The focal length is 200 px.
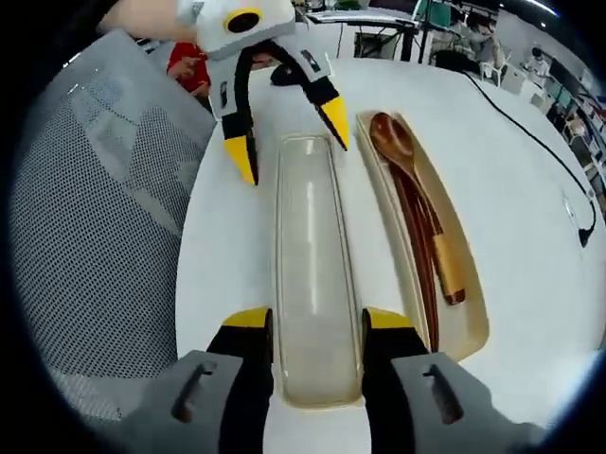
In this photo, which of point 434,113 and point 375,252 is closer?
point 375,252

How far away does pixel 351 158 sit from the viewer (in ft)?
0.610

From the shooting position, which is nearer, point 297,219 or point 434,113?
point 297,219

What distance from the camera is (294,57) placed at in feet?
0.416

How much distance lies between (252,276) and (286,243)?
37 millimetres

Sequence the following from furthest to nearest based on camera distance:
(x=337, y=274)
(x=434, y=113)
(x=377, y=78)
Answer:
(x=377, y=78), (x=434, y=113), (x=337, y=274)

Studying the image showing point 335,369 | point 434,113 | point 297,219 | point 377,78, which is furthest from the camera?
point 377,78

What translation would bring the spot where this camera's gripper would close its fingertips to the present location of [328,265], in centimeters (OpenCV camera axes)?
(0.0, -2.6, 0.6)

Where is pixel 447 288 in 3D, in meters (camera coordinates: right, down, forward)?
(0.095, 0.046, 0.112)

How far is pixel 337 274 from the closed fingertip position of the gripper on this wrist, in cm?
2.1

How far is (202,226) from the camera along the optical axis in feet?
0.557

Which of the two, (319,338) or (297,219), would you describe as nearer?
(319,338)

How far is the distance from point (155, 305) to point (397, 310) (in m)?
0.213

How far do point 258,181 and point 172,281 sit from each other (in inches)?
5.51

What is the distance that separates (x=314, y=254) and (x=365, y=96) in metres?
0.249

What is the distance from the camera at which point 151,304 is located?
13.5 centimetres

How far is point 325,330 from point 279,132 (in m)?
0.210

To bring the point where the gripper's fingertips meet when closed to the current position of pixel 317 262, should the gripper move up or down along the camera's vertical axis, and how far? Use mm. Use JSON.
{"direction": "up", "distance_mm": 28}

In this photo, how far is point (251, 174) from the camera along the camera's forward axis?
0.568 ft

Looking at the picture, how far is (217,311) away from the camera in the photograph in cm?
13.3

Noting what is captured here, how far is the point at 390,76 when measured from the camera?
287 millimetres

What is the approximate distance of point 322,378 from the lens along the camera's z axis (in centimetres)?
9.6

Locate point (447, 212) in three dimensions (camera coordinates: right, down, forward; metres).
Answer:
(0.104, -0.008, 0.129)

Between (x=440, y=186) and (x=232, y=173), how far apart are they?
19.9cm

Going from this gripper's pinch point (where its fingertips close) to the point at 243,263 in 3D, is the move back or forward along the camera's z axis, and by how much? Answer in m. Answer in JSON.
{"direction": "forward", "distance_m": 0.022}

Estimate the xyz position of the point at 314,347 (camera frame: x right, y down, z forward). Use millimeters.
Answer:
(2, 78, 107)

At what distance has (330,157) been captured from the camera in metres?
0.183
